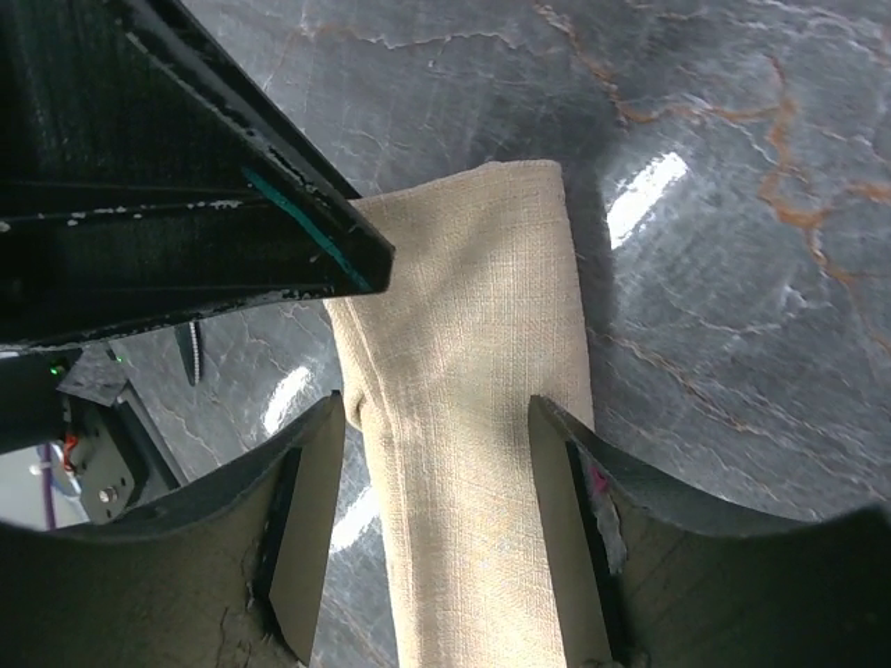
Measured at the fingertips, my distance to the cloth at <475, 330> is 2.7 centimetres.
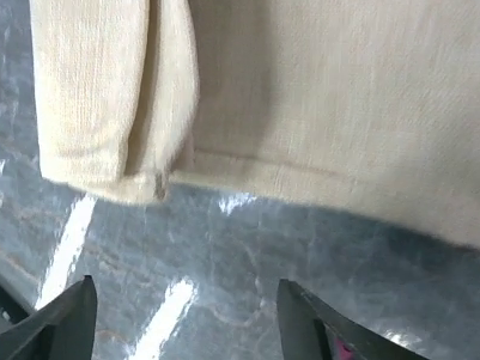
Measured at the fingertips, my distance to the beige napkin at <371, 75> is 8.5 centimetres.
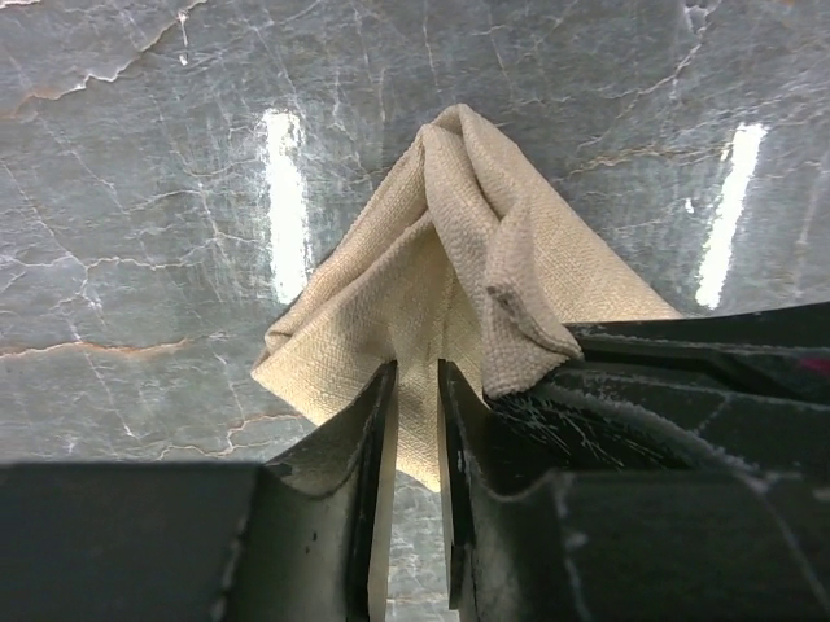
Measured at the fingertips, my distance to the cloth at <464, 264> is 6.6 centimetres.
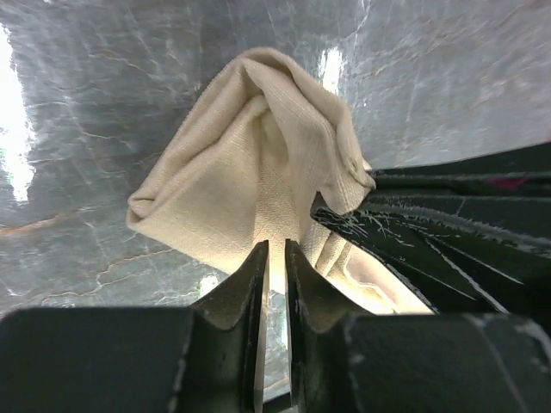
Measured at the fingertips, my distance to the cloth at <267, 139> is 4.8 centimetres.
